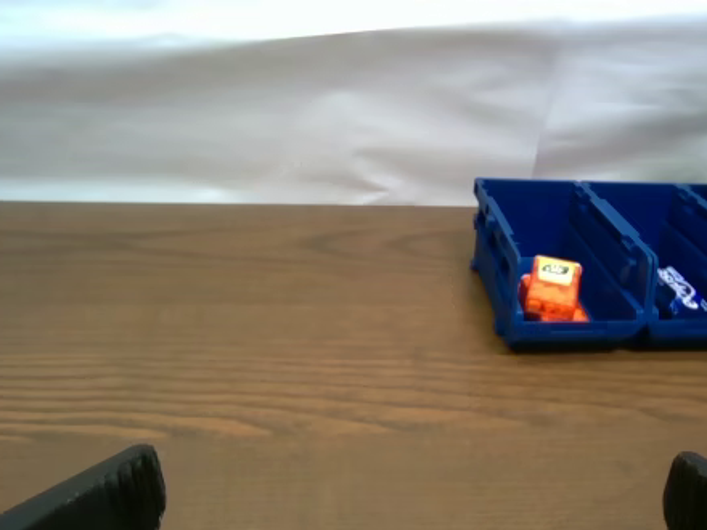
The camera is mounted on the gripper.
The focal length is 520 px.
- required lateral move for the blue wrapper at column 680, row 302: Right.
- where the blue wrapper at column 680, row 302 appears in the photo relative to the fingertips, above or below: Above.
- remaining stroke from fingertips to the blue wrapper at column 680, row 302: 0.298 m.
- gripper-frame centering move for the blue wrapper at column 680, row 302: Right by 0.196 m, down by 0.114 m.
